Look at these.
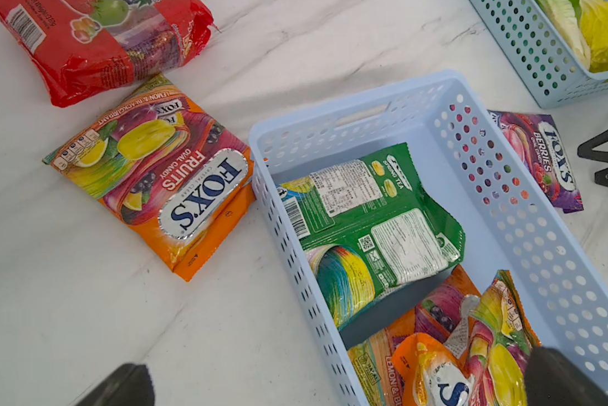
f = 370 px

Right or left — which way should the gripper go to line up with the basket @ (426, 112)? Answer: Right.
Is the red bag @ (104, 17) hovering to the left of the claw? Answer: Yep.
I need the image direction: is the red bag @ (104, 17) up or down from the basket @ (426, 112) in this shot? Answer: Up.
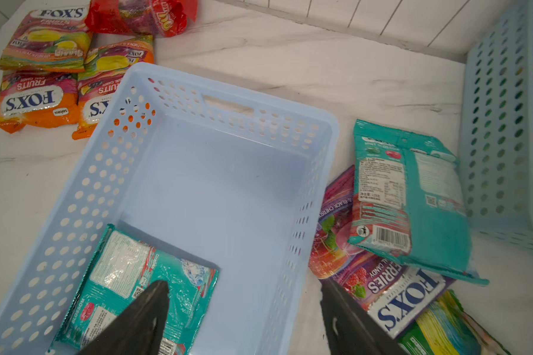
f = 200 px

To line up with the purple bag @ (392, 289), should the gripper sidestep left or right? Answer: Right.
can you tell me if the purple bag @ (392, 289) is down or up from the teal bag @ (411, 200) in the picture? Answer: Down.
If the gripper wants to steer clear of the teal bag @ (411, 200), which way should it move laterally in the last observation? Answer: Left.
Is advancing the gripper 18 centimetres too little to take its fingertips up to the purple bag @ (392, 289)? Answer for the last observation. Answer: Nope.
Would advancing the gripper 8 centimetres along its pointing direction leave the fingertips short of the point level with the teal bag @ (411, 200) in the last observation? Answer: Yep.
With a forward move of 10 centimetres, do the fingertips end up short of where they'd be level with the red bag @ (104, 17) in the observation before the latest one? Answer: Yep.
